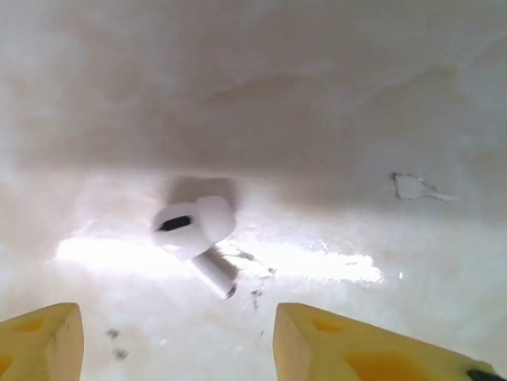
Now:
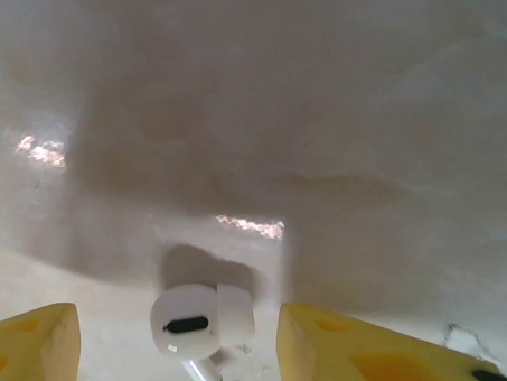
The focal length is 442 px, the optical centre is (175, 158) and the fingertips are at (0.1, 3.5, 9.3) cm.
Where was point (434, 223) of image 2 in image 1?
[331, 92]
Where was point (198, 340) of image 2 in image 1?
[191, 238]
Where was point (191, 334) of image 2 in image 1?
[183, 231]
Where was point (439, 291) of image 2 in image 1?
[367, 147]
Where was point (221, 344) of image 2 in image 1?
[209, 237]
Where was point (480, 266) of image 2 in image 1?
[385, 113]
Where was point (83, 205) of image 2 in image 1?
[87, 172]
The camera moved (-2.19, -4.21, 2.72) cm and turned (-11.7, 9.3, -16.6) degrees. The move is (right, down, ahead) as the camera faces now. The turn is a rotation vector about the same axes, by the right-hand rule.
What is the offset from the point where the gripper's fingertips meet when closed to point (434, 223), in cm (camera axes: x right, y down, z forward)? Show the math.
Same point in image 1: (331, 92)
Lens distortion: small
Corrected for the turn = (331, 92) rotated by (11.7, -9.3, 16.6) degrees = (285, 40)
Shift in y = 40 - 223 = -183 px
Pixels from centre = 40 - 158 = -118 px
Depth = (focal length * move down - pixels from centre * move ahead) / shift = (442 * (-4.21) - (-118) * 2.72) / (-183) = (-1860.82 - (-320.96)) / (-183) = -1539.86 / (-183) = 8.4 cm
Right of the camera = (x - centre x) * depth / focal length = (434 - 175) * 8.4 / 442 = 4.9 cm
Down from the camera = (y - centre y) * depth / focal length = (223 - 158) * 8.4 / 442 = 1.2 cm
Offset = (right, down, depth) - fingertips = (4.9, 1.2, 8.4) - (0.1, 3.5, 9.3) = (4.8, -2.3, -0.9) cm
If I closed now, would that point be between the fingertips? no
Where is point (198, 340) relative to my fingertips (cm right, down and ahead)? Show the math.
Same point in image 1: (191, 238)
Lens distortion: small
Corrected for the turn = (191, 238) rotated by (11.7, -9.3, 16.6) degrees = (110, 139)
Shift in y = 139 - 340 = -201 px
Pixels from centre = 139 - 158 = -19 px
Depth = (focal length * move down - pixels from centre * move ahead) / shift = (442 * (-4.21) - (-19) * 2.72) / (-201) = (-1860.82 - (-51.68)) / (-201) = -1809.14 / (-201) = 9.0 cm
Right of the camera = (x - centre x) * depth / focal length = (198 - 175) * 9.0 / 442 = 0.5 cm
Down from the camera = (y - centre y) * depth / focal length = (340 - 158) * 9.0 / 442 = 3.7 cm
Offset = (right, down, depth) - fingertips = (0.5, 3.7, 9.0) - (0.1, 3.5, 9.3) = (0.4, 0.2, -0.3) cm
If I closed now, would that point be between the fingertips? yes
